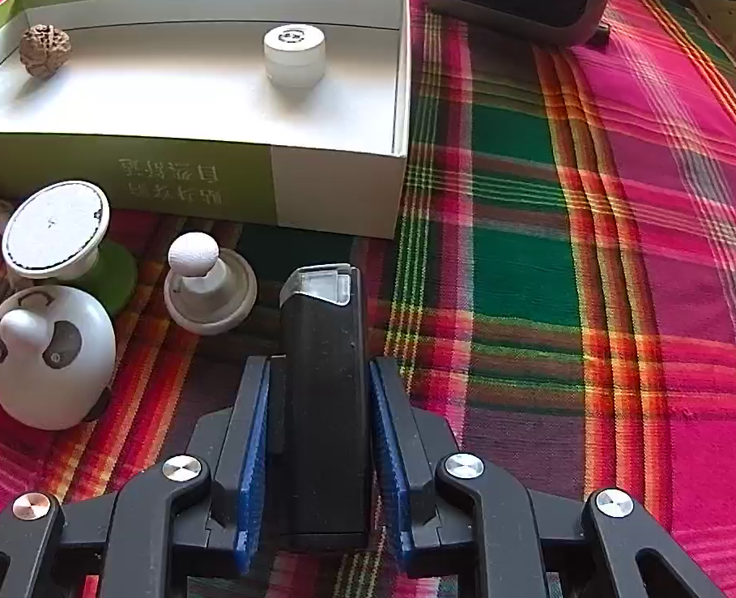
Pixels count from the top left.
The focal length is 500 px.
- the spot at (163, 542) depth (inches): 2.4
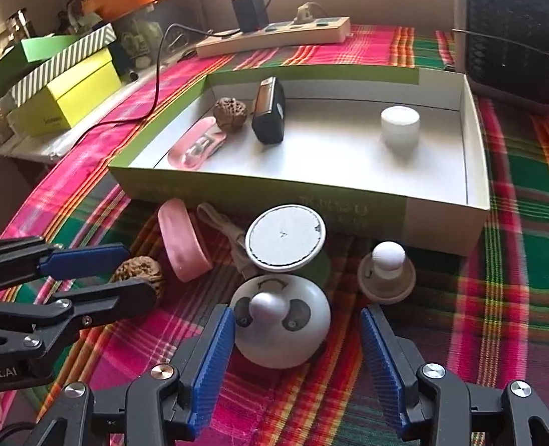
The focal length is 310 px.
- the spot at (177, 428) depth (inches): 2.4
